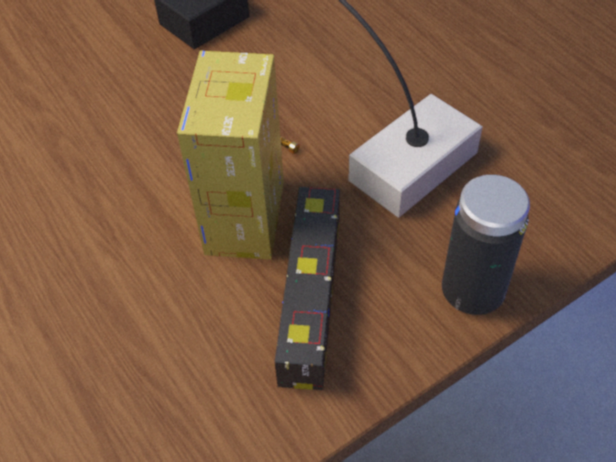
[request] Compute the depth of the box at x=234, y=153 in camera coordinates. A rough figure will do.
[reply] 66 centimeters
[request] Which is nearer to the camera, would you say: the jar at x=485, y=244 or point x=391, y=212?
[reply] the jar at x=485, y=244
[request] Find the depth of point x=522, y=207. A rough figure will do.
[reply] 63 centimeters
